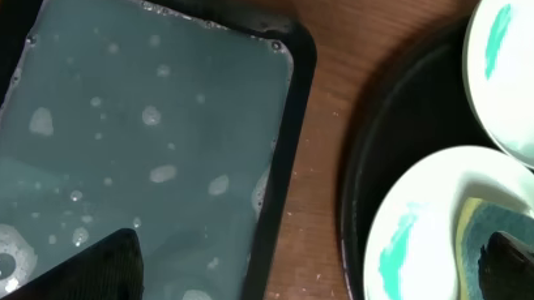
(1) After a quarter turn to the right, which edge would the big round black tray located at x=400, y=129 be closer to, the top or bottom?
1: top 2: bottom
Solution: 2
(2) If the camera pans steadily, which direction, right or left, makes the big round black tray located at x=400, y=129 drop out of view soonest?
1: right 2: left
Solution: 2
